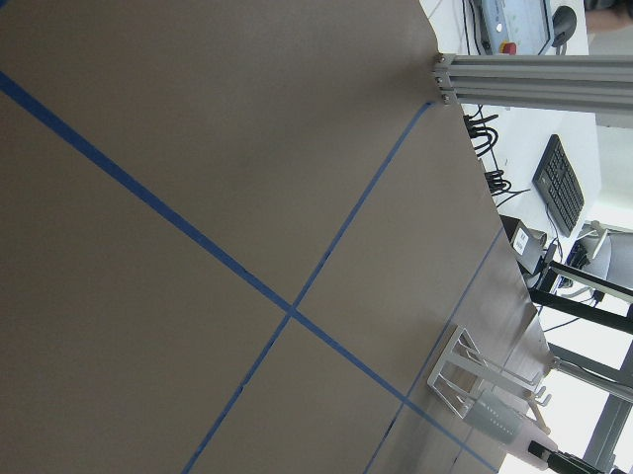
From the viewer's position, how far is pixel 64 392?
0.391 m

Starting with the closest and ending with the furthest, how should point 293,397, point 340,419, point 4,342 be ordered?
point 4,342
point 293,397
point 340,419

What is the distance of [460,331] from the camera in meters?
0.910

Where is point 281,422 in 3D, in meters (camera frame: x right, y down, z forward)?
(-0.047, 0.240, 0.603)

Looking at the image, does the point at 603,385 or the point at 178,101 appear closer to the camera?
the point at 178,101

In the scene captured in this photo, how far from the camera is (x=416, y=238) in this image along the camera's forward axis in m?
0.715

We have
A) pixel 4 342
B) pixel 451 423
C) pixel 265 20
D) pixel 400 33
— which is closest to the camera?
pixel 4 342

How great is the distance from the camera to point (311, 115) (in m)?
0.499

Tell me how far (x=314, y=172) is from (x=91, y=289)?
26.1cm

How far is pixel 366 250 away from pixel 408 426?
1.403ft

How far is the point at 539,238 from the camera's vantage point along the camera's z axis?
4.081 feet

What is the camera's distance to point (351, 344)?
66.9 cm

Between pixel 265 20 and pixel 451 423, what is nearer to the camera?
pixel 265 20

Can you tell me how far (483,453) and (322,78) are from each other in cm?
114.3

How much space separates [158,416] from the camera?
46.5 cm

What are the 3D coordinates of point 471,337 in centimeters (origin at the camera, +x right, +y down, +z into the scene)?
(32.3, 20.5, 96.5)

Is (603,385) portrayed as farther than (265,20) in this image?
Yes

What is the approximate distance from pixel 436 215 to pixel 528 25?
512 mm

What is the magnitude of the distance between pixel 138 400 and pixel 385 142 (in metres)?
0.415

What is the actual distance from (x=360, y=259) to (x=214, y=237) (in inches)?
9.44

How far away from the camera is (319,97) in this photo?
0.501 metres

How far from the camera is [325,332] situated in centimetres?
61.8

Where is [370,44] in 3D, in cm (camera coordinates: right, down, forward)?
(6.2, -22.6, 53.2)
